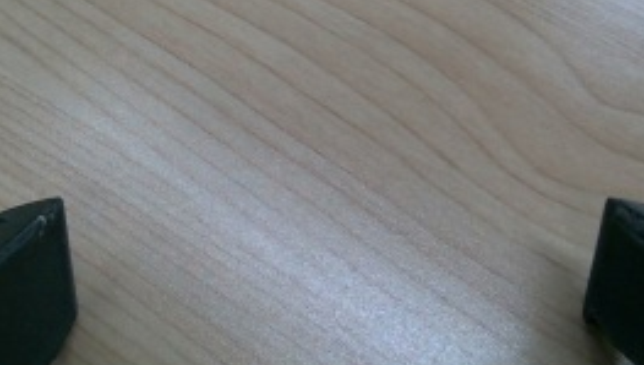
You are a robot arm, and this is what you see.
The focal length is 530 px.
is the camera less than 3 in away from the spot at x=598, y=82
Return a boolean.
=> False
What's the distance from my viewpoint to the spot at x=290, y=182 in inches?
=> 4.3
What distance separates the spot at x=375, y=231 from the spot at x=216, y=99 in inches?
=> 1.8
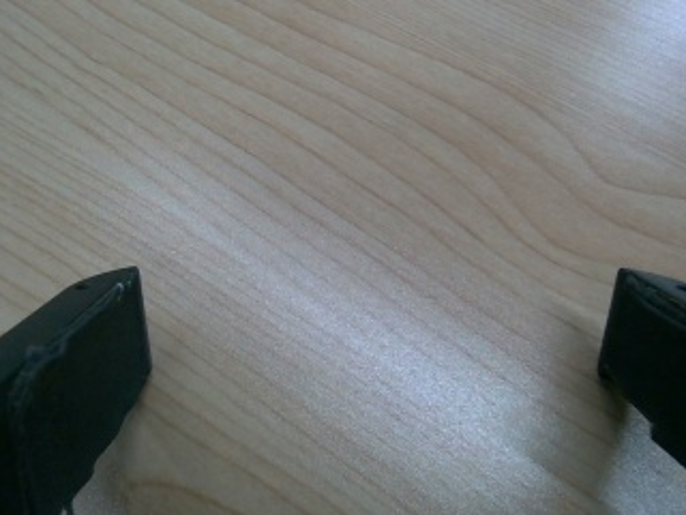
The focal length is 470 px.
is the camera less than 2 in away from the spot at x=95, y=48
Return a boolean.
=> False
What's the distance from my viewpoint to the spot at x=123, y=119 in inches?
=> 5.0
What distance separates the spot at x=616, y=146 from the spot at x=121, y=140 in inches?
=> 5.2
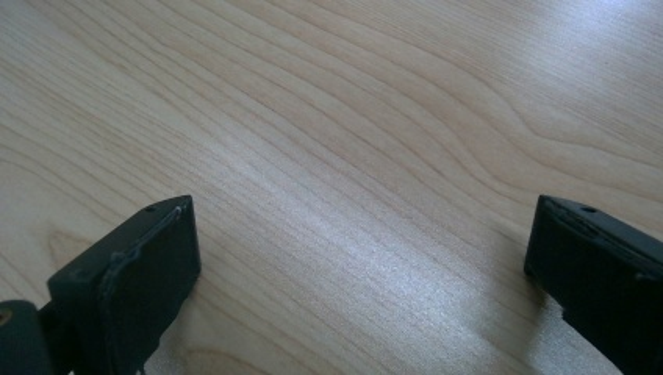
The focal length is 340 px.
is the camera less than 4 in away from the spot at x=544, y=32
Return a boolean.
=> False
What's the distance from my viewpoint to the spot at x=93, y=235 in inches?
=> 4.0
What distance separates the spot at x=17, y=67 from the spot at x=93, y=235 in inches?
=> 3.4
